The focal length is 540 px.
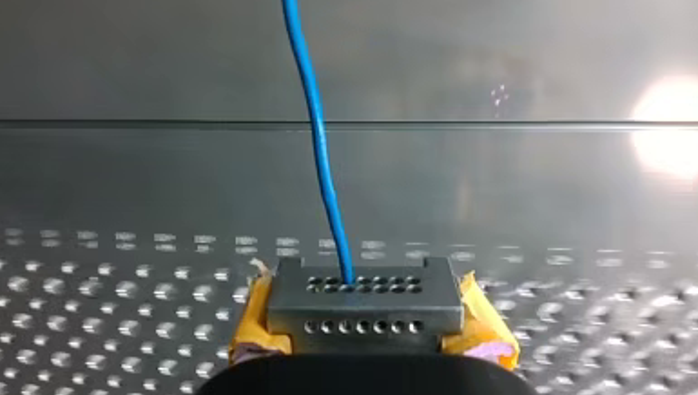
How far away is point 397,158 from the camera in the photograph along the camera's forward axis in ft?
0.772

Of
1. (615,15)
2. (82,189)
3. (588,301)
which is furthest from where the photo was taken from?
(82,189)

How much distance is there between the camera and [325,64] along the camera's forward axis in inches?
9.19

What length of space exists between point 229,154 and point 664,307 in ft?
0.652

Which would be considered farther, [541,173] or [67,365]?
[67,365]

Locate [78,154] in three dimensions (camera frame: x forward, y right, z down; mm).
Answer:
(260, -127, -20)

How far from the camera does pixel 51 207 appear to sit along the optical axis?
0.267 meters

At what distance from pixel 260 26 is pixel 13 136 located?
0.132 m

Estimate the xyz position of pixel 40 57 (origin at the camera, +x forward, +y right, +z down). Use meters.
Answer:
(0.254, -0.140, -0.064)

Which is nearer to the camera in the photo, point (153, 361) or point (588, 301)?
point (588, 301)

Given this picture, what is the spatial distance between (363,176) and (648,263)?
0.124m

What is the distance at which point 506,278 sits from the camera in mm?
236

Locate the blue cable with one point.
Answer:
(318, 124)

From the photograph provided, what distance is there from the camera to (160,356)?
27.1 cm

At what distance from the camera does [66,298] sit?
27.4cm

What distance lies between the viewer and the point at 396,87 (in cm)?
23.0

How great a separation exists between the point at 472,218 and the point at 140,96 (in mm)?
157

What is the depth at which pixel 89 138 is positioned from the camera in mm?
257
